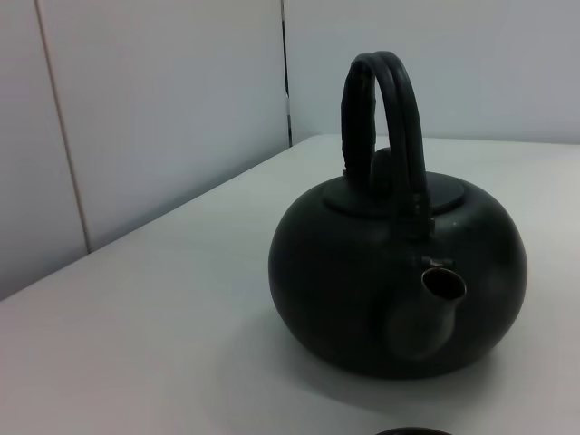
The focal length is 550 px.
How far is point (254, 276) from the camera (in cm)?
40.2
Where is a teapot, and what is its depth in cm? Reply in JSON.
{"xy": [399, 290], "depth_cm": 23.1}
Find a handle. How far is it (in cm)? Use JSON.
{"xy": [407, 132], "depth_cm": 23.2}
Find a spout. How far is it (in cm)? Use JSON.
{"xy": [434, 304], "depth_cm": 19.9}
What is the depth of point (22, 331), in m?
0.356
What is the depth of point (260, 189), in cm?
59.5
